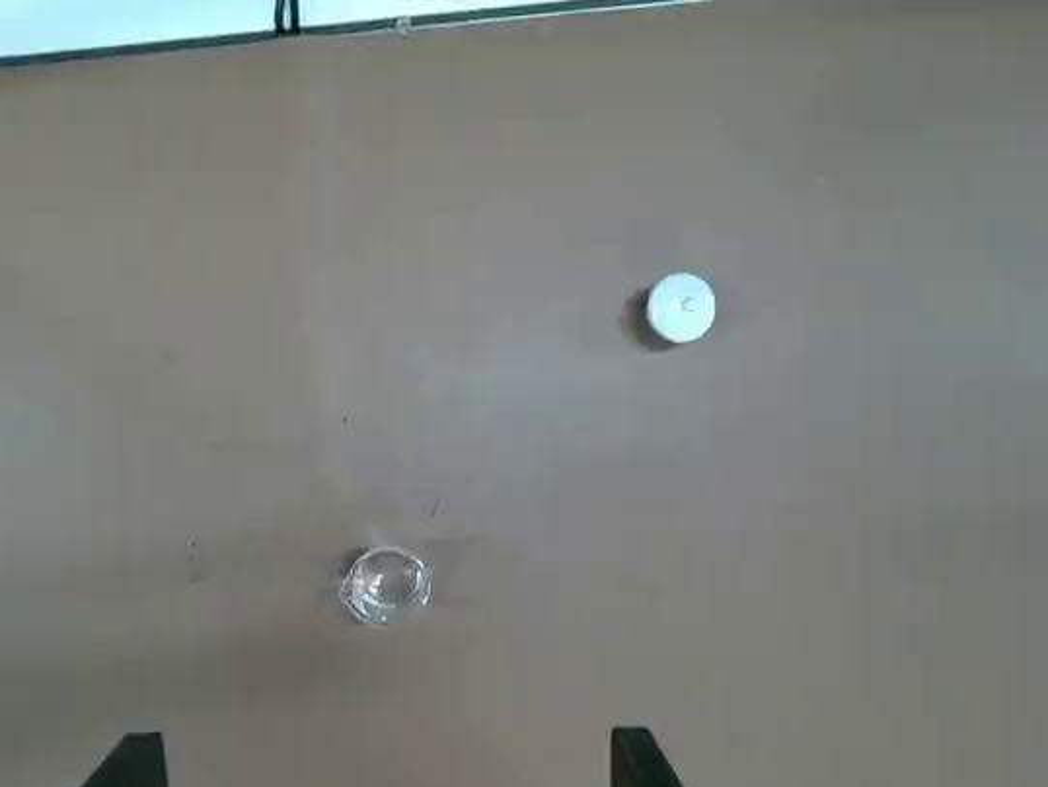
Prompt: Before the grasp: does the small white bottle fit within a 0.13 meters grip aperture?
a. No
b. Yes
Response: b

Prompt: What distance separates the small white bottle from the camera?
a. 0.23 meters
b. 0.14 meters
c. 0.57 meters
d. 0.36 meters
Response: c

